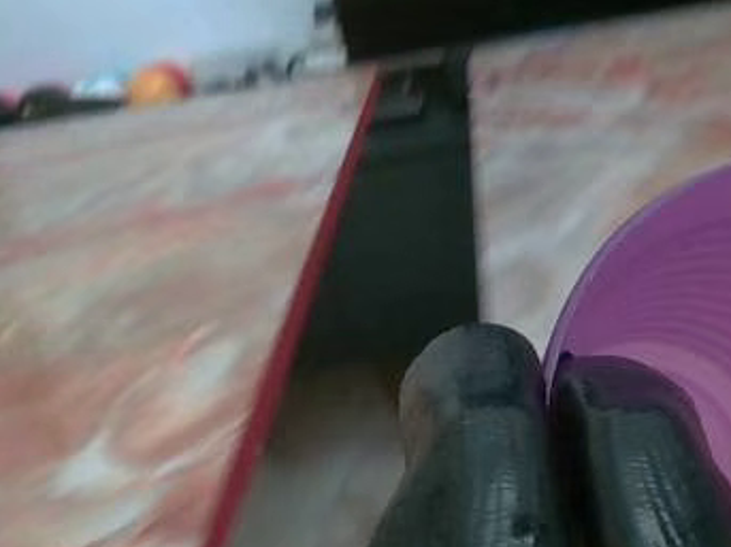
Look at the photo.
Tell me by how much the spot at pixel 297,113 is farther from the camera than the spot at pixel 521,420.
[A] 42.5 cm
[B] 14.7 cm
[C] 72.4 cm
[D] 25.0 cm
C
Is the spot at pixel 90,475 less than 20 cm out from the lens?
[A] Yes
[B] No
B
The spot at pixel 79,501 or the spot at pixel 589,379, which one's closer?
[A] the spot at pixel 79,501
[B] the spot at pixel 589,379
B
I want to know how far the spot at pixel 143,492 is from the camera.
[A] 51.9 cm
[B] 79.0 cm
[C] 22.4 cm
[D] 34.1 cm
D
